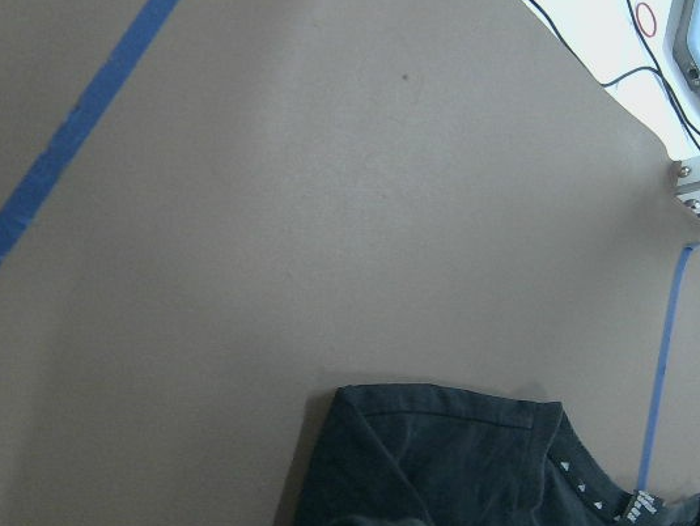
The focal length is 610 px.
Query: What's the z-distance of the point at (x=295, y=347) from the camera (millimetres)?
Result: 271 millimetres
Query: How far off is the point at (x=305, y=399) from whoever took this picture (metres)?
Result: 0.270 metres
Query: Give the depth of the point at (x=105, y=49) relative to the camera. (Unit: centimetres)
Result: 24.1 centimetres
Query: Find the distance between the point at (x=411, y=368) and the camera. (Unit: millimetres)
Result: 305 millimetres
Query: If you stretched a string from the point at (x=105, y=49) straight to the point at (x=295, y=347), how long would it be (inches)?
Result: 5.7 inches
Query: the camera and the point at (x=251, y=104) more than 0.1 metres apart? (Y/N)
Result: Y
